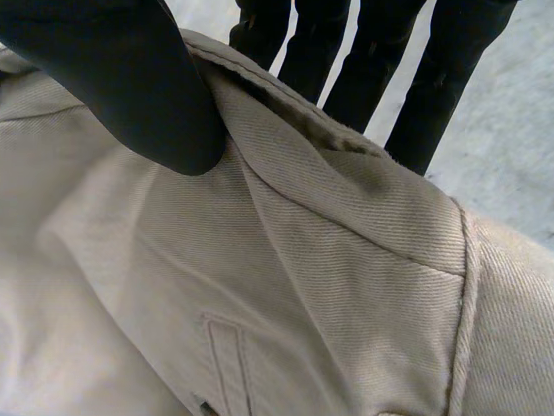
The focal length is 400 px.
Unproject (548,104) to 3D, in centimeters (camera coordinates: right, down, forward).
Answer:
(40.4, -15.4, 58.4)

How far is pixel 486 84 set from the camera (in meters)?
0.620

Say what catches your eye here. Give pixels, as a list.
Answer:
- waistband (353, 189)

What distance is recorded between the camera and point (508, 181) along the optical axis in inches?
25.31

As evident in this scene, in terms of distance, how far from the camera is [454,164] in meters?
0.681

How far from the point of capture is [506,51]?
23.36 inches

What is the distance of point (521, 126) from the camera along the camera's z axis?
2.004 feet

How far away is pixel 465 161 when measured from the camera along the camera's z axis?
2.199ft

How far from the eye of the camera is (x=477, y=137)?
0.649 metres

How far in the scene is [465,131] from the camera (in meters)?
0.656

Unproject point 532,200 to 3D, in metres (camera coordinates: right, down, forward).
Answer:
(0.408, -0.012, 0.632)
